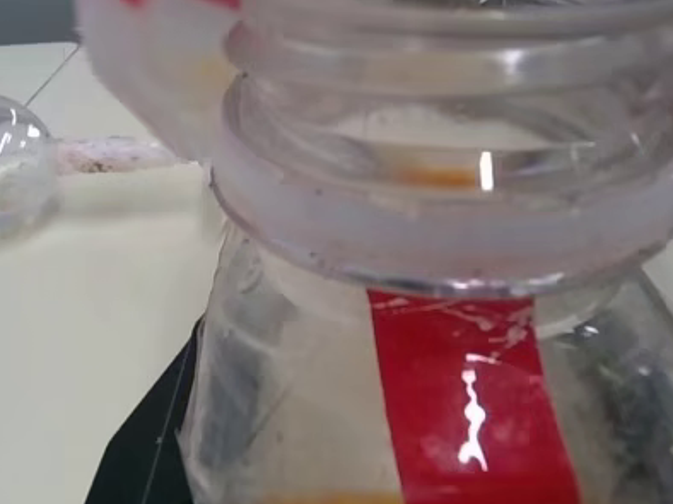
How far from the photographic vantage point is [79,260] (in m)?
0.311

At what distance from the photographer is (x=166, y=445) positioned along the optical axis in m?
0.068

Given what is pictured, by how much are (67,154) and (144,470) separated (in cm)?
27.3

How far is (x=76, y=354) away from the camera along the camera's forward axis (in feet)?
0.855

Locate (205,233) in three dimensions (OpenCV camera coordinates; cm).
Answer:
(-6.3, -0.9, 32.4)

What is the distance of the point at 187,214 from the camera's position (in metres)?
0.337

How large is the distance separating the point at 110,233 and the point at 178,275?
54 mm

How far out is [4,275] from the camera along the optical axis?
11.97 inches

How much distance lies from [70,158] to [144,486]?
0.274 meters

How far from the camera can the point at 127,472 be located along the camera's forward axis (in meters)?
0.065

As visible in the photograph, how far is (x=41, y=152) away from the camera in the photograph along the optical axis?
30.8 centimetres

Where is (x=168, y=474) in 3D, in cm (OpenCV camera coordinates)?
(-1.6, 2.1, 6.5)

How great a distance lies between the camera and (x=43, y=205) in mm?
335

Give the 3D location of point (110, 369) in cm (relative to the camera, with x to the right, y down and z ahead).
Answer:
(-8.5, 4.4, 25.3)

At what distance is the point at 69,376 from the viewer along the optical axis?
0.251 metres
